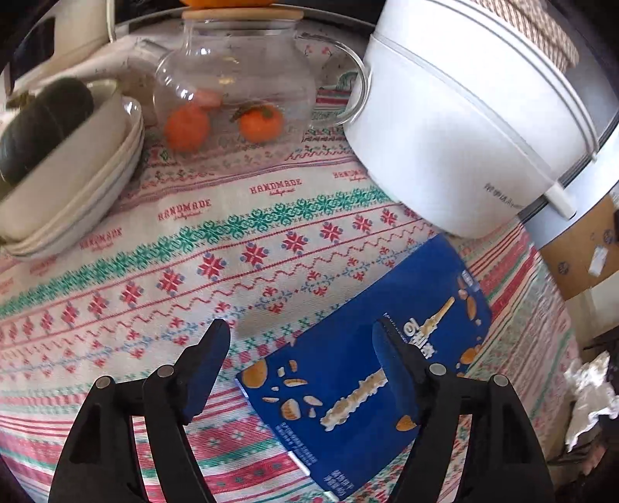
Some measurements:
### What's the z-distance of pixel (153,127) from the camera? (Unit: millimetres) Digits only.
204

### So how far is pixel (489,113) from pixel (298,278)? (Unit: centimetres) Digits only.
17.1

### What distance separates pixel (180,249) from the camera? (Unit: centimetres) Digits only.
16.2

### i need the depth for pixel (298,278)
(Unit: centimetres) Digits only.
17.5

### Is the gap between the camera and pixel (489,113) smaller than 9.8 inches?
yes

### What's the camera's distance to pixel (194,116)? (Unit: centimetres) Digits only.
15.5

